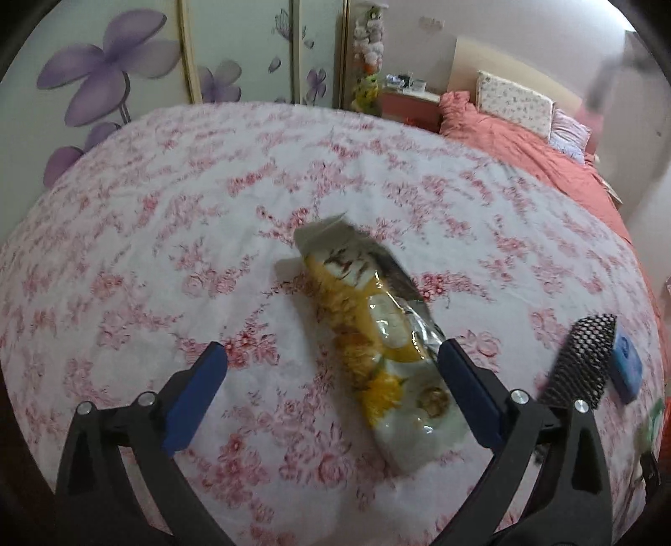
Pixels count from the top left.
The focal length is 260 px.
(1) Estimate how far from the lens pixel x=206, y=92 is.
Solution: approx. 27.2 inches
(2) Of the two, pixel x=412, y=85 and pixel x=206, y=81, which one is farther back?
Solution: pixel x=412, y=85
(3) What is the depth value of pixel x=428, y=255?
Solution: approx. 7.1 inches
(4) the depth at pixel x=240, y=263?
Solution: approx. 6.6 inches
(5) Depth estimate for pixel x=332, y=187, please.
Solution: approx. 8.8 inches
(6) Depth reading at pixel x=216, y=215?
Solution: approx. 7.7 inches
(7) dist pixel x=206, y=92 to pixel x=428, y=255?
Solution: approx. 39.0 inches
